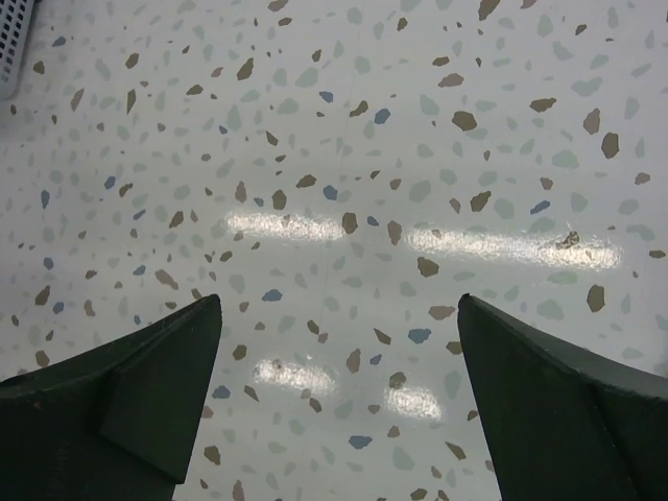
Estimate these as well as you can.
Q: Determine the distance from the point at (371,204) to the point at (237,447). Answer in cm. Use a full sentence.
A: The actual distance between the point at (371,204) and the point at (237,447) is close to 25.0 cm.
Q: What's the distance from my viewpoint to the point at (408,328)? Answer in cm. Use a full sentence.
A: From where the picture was taken, the point at (408,328) is about 34.1 cm away.
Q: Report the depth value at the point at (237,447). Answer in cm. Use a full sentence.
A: From the look of it, the point at (237,447) is 37.0 cm from the camera.
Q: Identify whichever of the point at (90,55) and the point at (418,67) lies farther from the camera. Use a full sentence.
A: Between the point at (90,55) and the point at (418,67), the greater distance from the camera belongs to the point at (90,55).
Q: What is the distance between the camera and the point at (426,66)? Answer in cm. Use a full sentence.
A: The point at (426,66) has a depth from the camera of 35.7 cm.
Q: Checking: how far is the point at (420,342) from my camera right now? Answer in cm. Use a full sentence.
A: The photo places the point at (420,342) at a depth of 33.8 cm.
